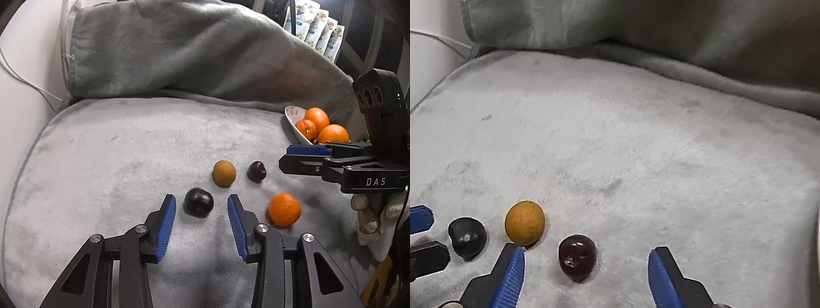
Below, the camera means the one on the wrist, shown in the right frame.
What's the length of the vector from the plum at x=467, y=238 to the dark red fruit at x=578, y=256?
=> Around 0.078 meters.
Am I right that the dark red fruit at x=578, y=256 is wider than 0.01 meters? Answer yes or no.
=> yes
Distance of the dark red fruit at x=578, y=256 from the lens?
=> The camera is 0.153 meters from the dark red fruit at x=578, y=256.
